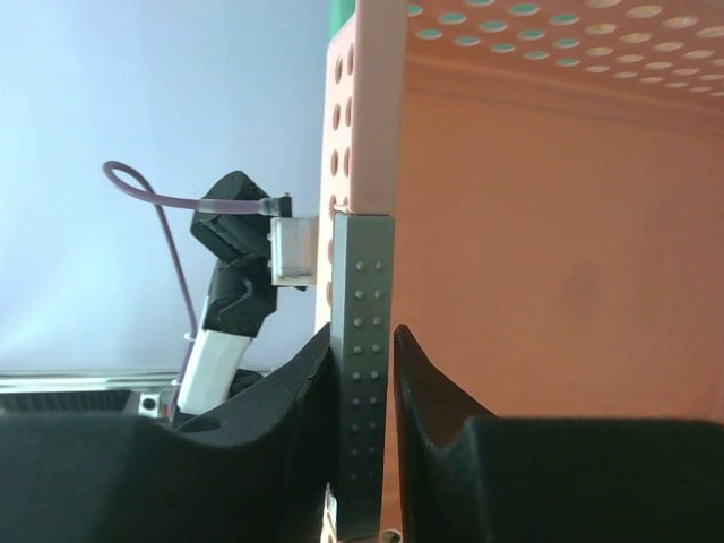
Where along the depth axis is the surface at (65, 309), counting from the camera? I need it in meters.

Somewhere near 0.879 m.

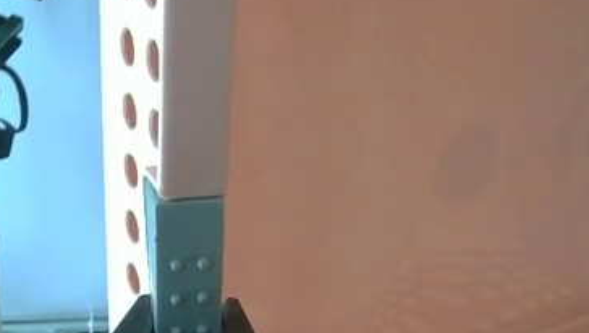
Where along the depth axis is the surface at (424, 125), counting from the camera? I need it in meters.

Somewhere near 0.238 m.

